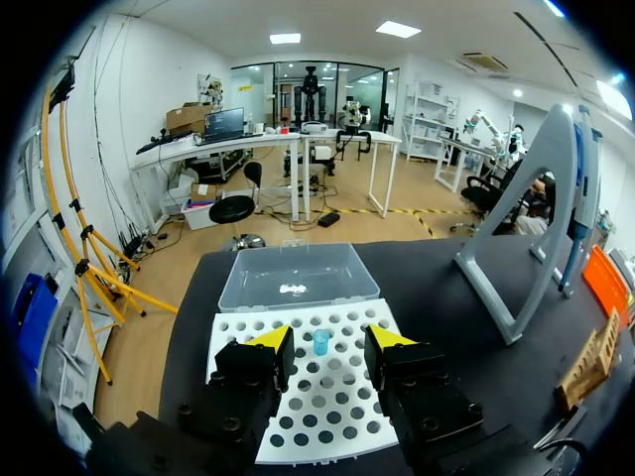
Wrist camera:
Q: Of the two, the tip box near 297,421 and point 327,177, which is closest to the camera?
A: The tip box near 297,421
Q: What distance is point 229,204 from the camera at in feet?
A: 4.2 feet
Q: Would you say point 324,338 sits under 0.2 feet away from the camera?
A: No
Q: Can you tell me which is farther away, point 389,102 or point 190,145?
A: Point 389,102
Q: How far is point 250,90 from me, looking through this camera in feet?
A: 12.8 feet
